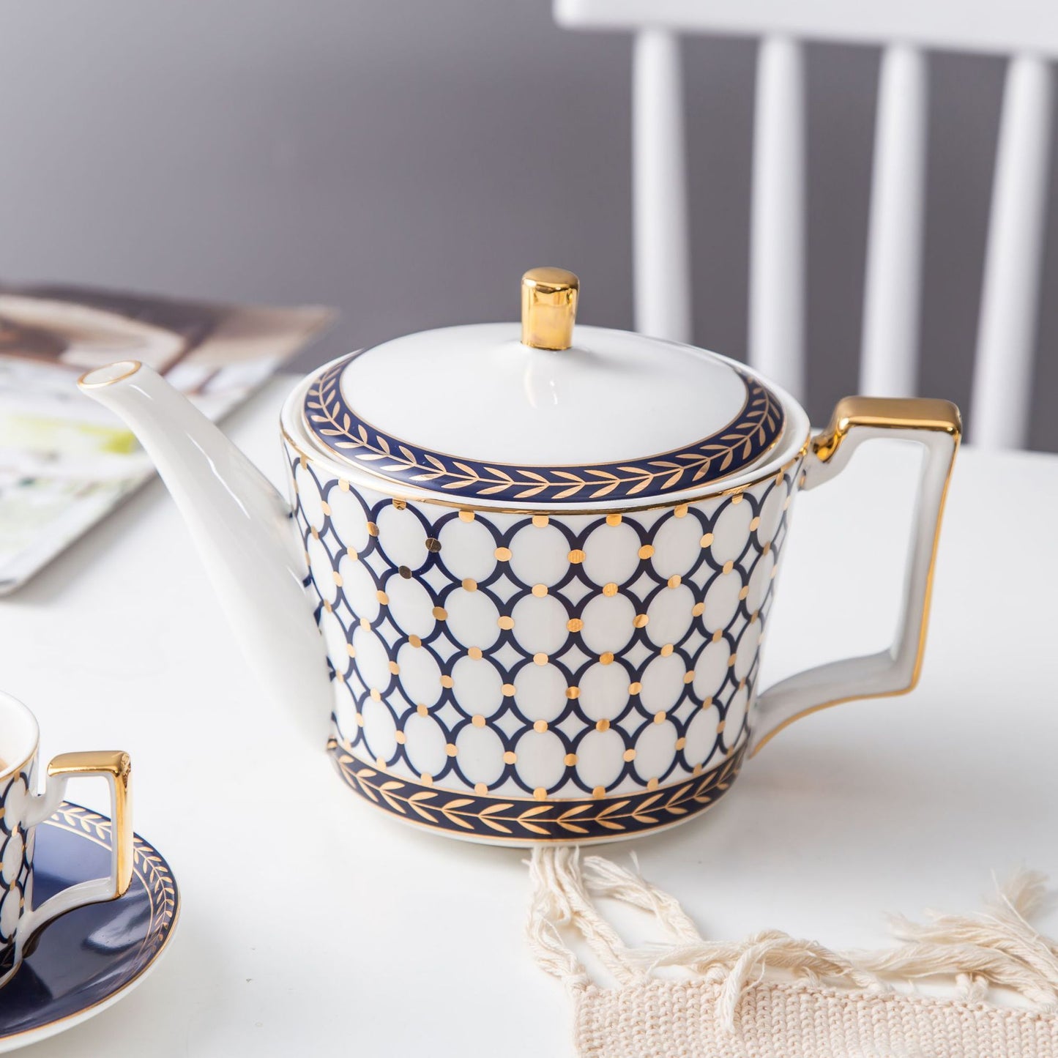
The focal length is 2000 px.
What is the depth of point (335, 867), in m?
0.581
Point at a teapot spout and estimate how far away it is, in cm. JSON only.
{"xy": [230, 534], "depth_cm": 56.6}
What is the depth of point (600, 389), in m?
0.545
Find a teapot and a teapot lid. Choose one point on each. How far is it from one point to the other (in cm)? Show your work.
Teapot: at (529, 566), depth ≈ 52.3 cm
Teapot lid: at (545, 408), depth ≈ 53.6 cm
Difference across the image ≈ 4.3 cm
Depth difference = 53.6 - 52.3 = 1.3 cm
Straight-line distance = sqrt(difference across the image^2 + depth difference^2) = sqrt(4.3^2 + 1.3^2) = 4.5 cm
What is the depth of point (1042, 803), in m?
0.618
